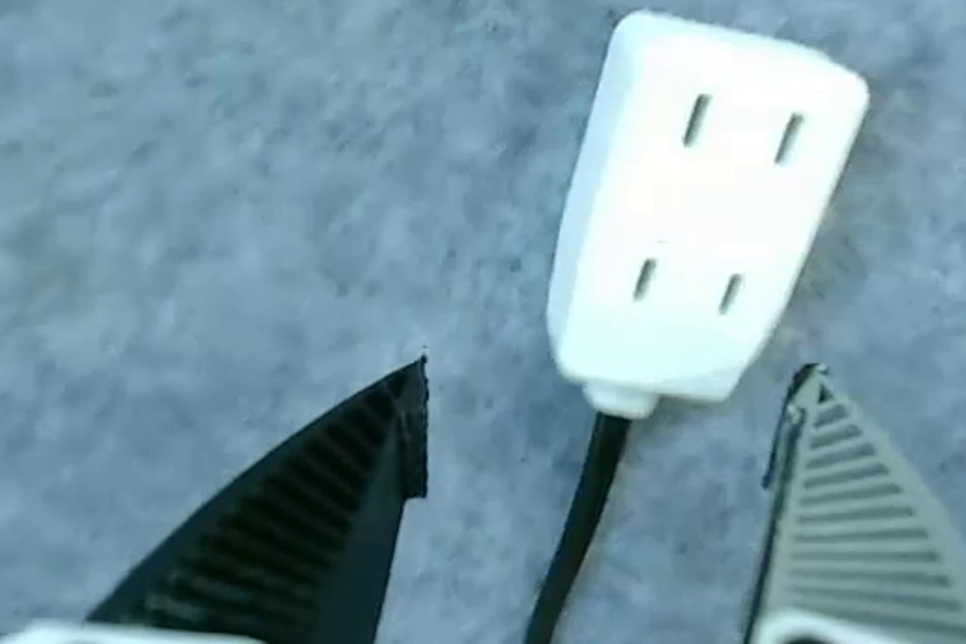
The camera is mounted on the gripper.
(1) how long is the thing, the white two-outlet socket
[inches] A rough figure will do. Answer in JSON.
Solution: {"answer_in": 2}
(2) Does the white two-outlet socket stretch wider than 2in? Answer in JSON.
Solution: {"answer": false}
